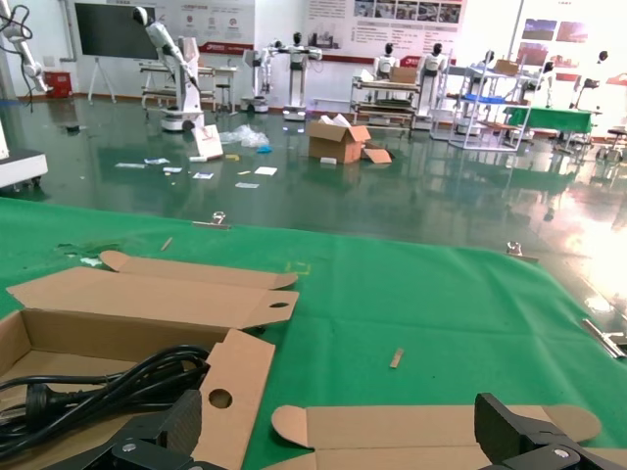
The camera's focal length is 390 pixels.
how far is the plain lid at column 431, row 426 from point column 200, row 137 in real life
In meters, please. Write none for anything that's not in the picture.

3.84 m.

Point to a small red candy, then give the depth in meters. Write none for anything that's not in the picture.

none

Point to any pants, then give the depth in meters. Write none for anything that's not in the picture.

none

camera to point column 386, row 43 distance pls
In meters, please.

5.37 m.

